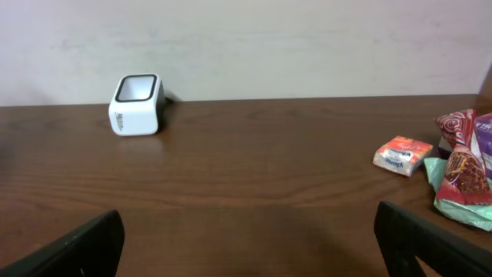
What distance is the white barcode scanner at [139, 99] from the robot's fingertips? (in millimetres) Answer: around 432mm
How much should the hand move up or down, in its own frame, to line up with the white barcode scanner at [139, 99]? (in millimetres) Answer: down: 58mm
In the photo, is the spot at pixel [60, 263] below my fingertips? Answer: yes
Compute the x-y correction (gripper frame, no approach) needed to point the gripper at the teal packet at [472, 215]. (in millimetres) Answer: right: 248mm; down: 117mm
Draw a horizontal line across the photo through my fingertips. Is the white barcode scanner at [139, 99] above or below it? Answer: above
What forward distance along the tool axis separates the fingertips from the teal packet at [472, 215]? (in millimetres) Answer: around 140mm
